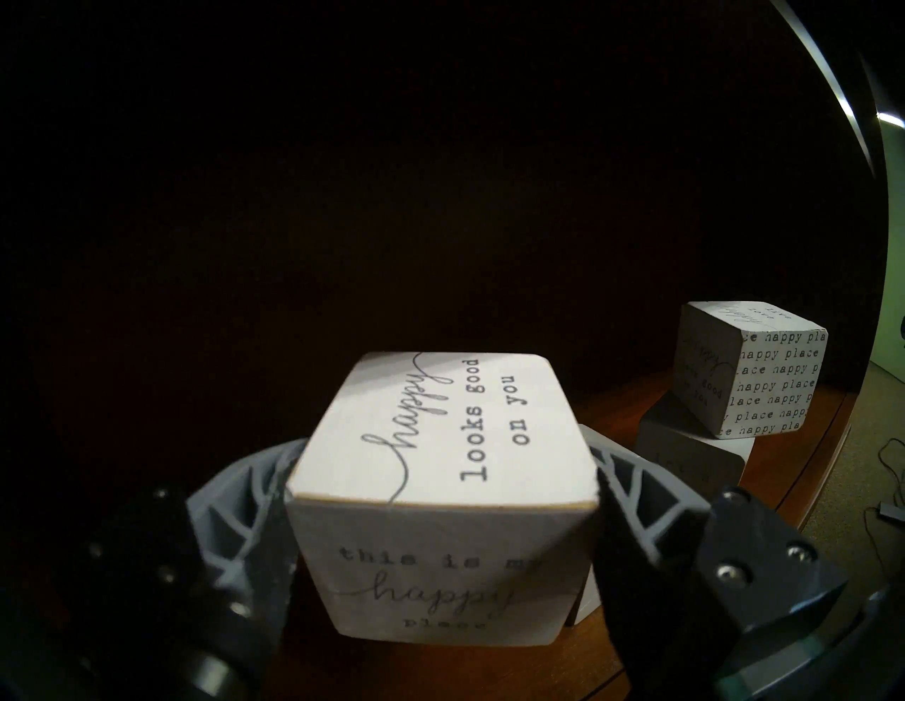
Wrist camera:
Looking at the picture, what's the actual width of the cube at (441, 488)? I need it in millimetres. 76 millimetres wide.
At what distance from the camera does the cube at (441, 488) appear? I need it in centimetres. It's roughly 8.2 centimetres from the lens.
